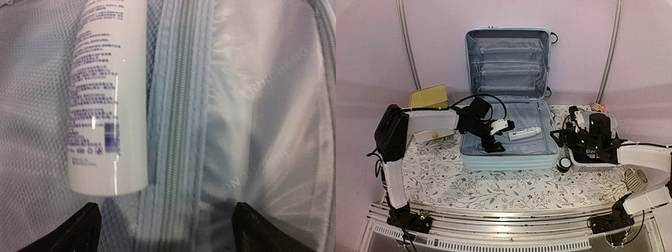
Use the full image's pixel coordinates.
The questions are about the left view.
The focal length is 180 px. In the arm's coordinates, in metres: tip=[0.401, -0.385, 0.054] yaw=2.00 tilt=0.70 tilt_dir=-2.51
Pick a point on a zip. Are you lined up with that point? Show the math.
Zip: at (178, 132)
Where the gripper would land, going straight down: (166, 214)
Offset right in the picture: about 0.007 m
Offset up in the picture: about 0.047 m
Picture right, in the arm's axes = (cos(yaw), sin(yaw)) = (cos(2.00), sin(2.00)) = (-0.416, 0.909)
Picture up, in the arm's axes = (-sin(yaw), cos(yaw)) = (-0.909, -0.416)
Move = offset right * picture right + offset up * picture up = 0.007 * (-0.416, 0.909) + 0.047 * (-0.909, -0.416) = (-0.046, -0.013) m
Goal = tip + move = (0.401, -0.385) + (-0.046, -0.013) = (0.355, -0.398) m
Length of the move = sqrt((-0.046)^2 + (-0.013)^2) = 0.048 m
Lined up (within 0.02 m)? 0.048 >= 0.02, so no
